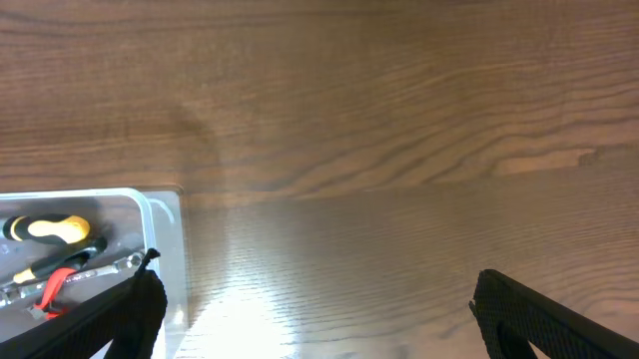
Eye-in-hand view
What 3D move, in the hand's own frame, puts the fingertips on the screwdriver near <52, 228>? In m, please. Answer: 0.263 meters left; 0.107 meters down; 0.194 meters forward
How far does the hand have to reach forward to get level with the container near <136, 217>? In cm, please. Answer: approximately 22.7 centimeters
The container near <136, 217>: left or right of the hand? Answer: left
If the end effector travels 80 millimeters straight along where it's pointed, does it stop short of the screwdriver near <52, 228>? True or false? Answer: true
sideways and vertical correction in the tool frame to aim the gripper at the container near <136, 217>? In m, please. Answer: 0.197 meters left; 0.113 meters down
